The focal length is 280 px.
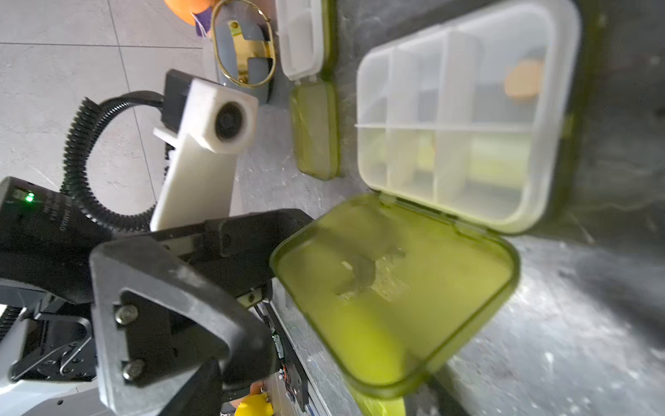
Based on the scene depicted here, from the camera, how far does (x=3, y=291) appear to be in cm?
14.3

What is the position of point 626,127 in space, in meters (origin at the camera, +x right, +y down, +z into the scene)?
(0.080, -0.021, 0.082)

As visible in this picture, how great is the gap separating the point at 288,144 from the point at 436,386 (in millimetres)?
266

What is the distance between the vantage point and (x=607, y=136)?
8.6 cm

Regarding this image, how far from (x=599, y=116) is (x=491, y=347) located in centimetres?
9.4

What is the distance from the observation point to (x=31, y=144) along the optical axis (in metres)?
0.482

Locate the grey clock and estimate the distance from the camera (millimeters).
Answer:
(242, 42), 273 millimeters

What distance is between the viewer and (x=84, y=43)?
48.5cm

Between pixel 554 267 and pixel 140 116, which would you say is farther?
pixel 140 116

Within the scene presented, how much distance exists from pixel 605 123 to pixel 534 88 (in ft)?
0.072

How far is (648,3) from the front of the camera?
0.247 ft

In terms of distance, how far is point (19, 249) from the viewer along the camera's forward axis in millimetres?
143

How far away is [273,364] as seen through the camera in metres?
0.097

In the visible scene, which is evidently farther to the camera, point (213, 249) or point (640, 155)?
point (213, 249)

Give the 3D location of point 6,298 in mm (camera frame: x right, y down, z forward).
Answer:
(-183, 48, 146)

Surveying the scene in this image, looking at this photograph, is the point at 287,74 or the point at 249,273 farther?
the point at 287,74

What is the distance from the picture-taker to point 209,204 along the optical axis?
16.9 cm

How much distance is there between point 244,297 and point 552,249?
0.163 m
